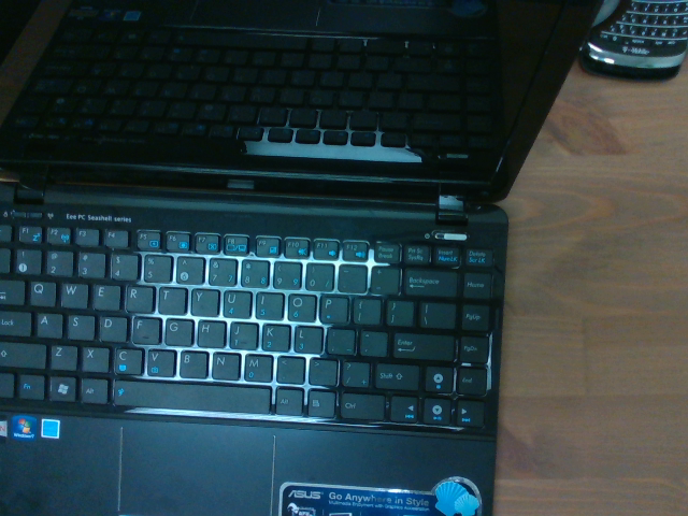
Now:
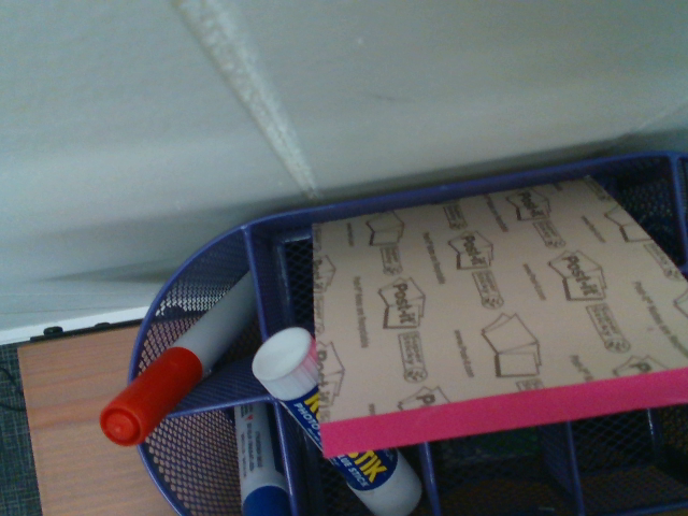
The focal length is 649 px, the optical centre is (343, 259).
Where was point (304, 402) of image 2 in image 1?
out of view
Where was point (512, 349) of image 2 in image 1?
out of view
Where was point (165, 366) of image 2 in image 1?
out of view
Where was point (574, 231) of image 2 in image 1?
out of view
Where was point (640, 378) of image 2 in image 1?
out of view
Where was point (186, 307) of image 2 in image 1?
out of view
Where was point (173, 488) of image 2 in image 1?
out of view
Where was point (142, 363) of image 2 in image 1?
out of view
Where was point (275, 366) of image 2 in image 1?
out of view
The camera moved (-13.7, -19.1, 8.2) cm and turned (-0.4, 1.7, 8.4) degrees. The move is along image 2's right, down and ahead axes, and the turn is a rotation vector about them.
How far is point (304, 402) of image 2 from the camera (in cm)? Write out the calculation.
Same point in image 1: out of view, so can't triangulate
Depth ≈ 19.4 cm
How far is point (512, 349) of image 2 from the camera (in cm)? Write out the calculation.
Same point in image 1: out of view, so can't triangulate
Depth ≈ 16.8 cm
